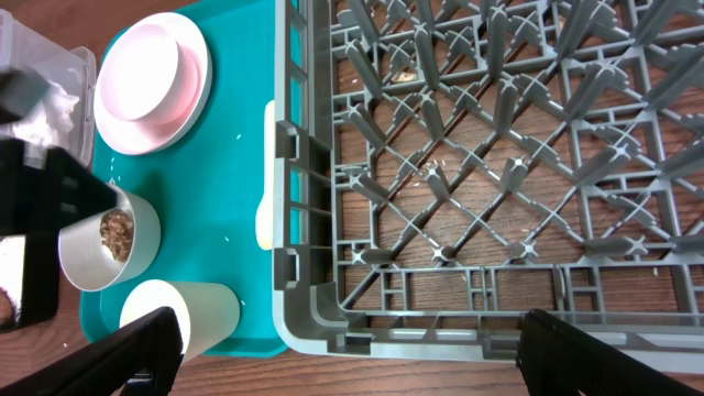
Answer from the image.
In the photo, does the white cup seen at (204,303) lie right or left of the grey dish rack seen at (592,43)?
A. right
B. left
=> B.
Along the gripper's pointing axis, does a displacement of 10 centimetres leave the fingertips short of the plane level with the grey dish rack seen at (592,43)?
A. No
B. Yes
=> B.
Gripper should close in on the grey dish rack seen at (592,43). Down or up in the image?
A. up
B. down
=> A.
Using the white cup as the anchor, which vertical direction in the image is the grey dish rack seen at (592,43)? Choose up or down.
A. down
B. up
=> B.
